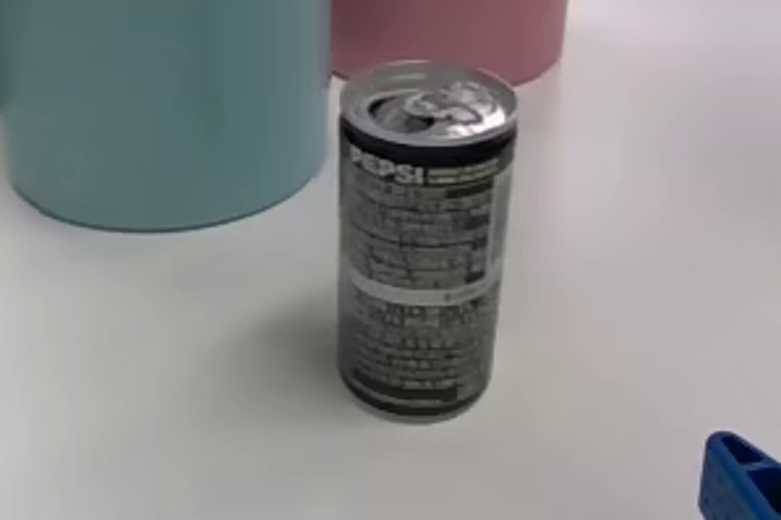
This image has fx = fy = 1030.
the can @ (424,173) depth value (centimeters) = 28.2
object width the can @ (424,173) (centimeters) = 4.8
